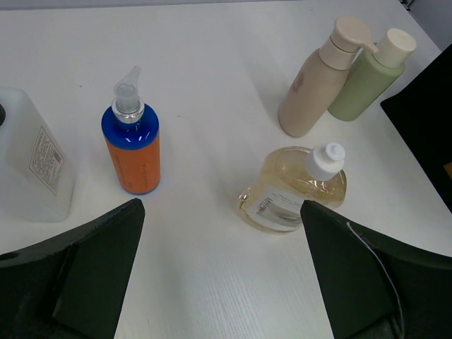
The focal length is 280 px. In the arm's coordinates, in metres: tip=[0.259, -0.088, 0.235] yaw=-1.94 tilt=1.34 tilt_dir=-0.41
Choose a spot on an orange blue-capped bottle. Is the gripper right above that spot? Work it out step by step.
Orange blue-capped bottle: pixel (129, 120)
Spot straight below the gripper: (189, 267)
Offset right in the image ≈ -0.073 m
Offset up in the image ≈ 0.103 m
Image right, in the arm's axes = (cos(yaw), sin(yaw)) = (cos(-1.94), sin(-1.94)) = (-0.361, -0.933)
Image up, in the arm's axes = (-sin(yaw), cos(yaw)) = (0.933, -0.361)
Move = offset right × image right + offset up × image up = -0.073 × (-0.361, -0.933) + 0.103 × (0.933, -0.361) = (0.122, 0.031) m
New position = tip + move = (0.259, -0.088) + (0.122, 0.031) = (0.381, -0.057) m
Distance to move = √(0.122² + 0.031²) = 0.126 m
Lined up (within 0.02 m)? 0.126 ≥ 0.02, so no
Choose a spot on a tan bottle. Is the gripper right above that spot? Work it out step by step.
Tan bottle: pixel (319, 81)
Spot straight below the gripper: (189, 267)
Offset right in the image ≈ 0.149 m
Offset up in the image ≈ 0.229 m
Image right, in the arm's axes = (cos(yaw), sin(yaw)) = (cos(-1.94), sin(-1.94)) = (-0.361, -0.933)
Image up, in the arm's axes = (-sin(yaw), cos(yaw)) = (0.933, -0.361)
Move = offset right × image right + offset up × image up = 0.149 × (-0.361, -0.933) + 0.229 × (0.933, -0.361) = (0.160, -0.222) m
New position = tip + move = (0.259, -0.088) + (0.160, -0.222) = (0.419, -0.310) m
Distance to move = √(0.160² + (-0.222)²) = 0.274 m
Lined up (within 0.02 m)? 0.274 ≥ 0.02, so no
